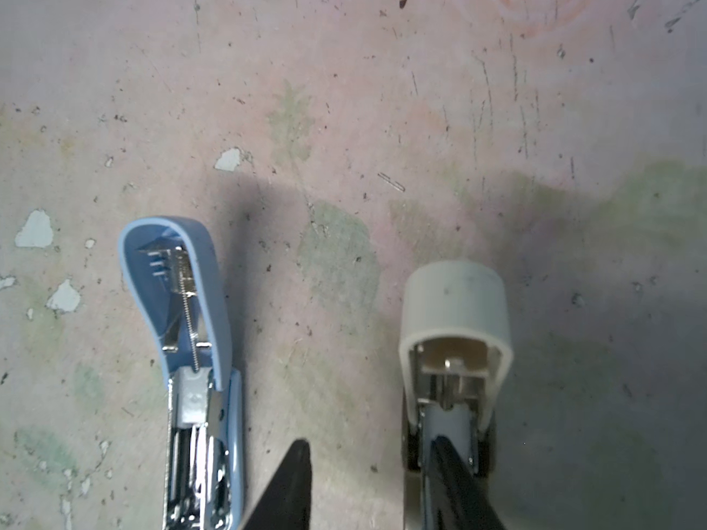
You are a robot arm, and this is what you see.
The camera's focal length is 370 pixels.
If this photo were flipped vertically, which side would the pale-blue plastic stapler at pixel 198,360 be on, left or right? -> Left.
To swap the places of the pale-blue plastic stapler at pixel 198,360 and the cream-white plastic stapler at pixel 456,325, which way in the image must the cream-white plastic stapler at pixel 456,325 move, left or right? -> Left.
